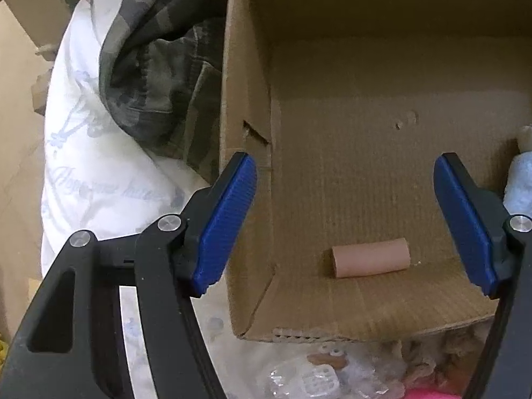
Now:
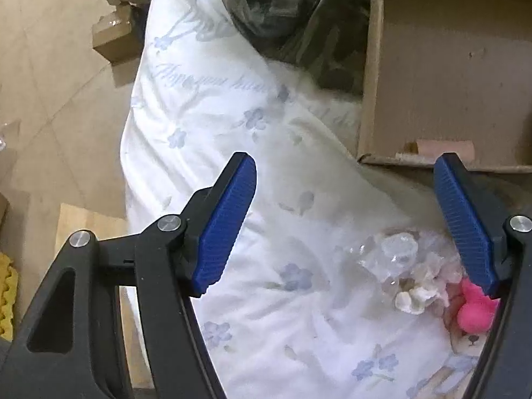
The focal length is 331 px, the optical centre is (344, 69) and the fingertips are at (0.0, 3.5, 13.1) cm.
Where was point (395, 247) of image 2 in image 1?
[313, 385]
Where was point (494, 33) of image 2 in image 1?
[427, 89]
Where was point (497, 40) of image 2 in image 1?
[432, 97]
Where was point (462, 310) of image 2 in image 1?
out of view
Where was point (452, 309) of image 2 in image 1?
out of view
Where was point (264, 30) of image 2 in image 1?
[139, 131]
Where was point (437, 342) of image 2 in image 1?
out of view
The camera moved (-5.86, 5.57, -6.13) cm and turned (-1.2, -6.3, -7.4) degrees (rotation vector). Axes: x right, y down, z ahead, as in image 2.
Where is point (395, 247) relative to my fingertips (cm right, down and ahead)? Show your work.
Same point in image 1: (313, 385)
Lens distortion: too large to triangulate
Estimated depth: about 19.1 cm
Right of the camera: about 3.3 cm
Down from the camera: about 11.5 cm
From the fingertips = (right, down, depth) - fingertips = (3.3, 11.5, 19.1) - (0.0, 3.5, 13.1) = (3.3, 8.0, 6.0) cm
Would closing now pinch that exact spot? no
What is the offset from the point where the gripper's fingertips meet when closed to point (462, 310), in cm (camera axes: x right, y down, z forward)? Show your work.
Same point in image 1: out of view, so can't triangulate
Estimated depth: about 17.2 cm
Right of the camera: about 8.1 cm
Down from the camera: about 16.5 cm
From the fingertips = (right, down, depth) - fingertips = (8.1, 16.5, 17.2) - (0.0, 3.5, 13.1) = (8.1, 13.0, 4.1) cm
Would closing now pinch that exact spot? no
